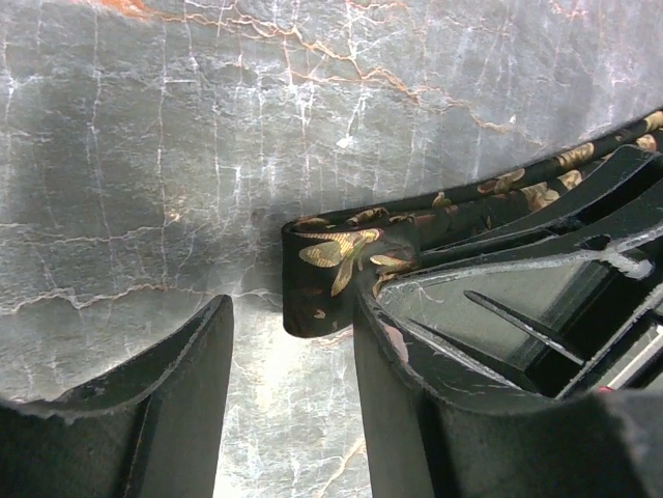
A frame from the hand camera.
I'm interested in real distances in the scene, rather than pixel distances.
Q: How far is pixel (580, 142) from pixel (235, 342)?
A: approx. 232 mm
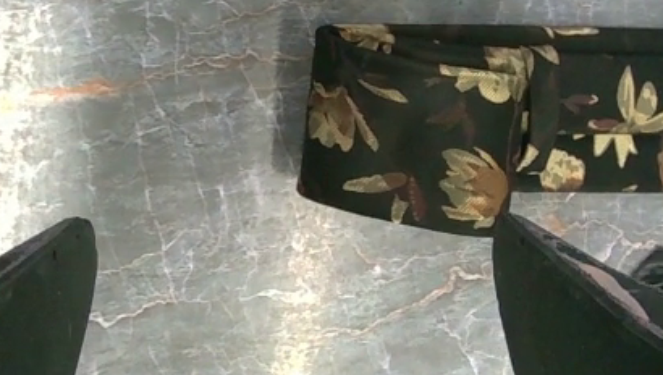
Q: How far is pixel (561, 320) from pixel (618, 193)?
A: approx. 213 mm
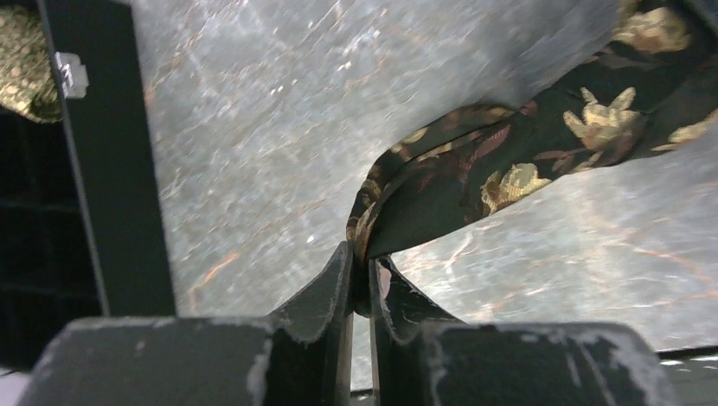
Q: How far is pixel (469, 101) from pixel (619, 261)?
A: approx. 164 mm
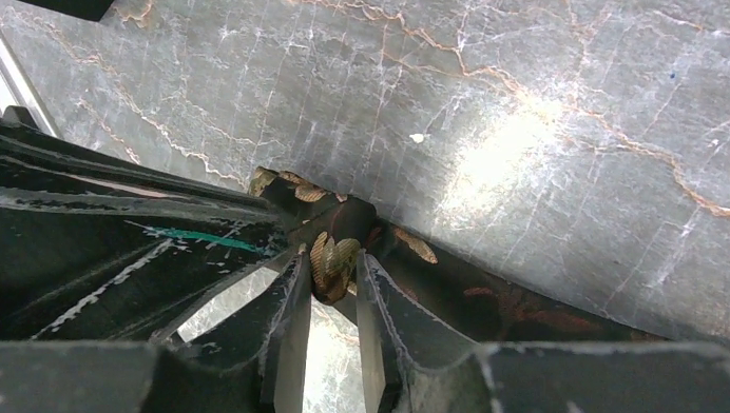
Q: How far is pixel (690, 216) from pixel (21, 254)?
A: approx. 160 mm
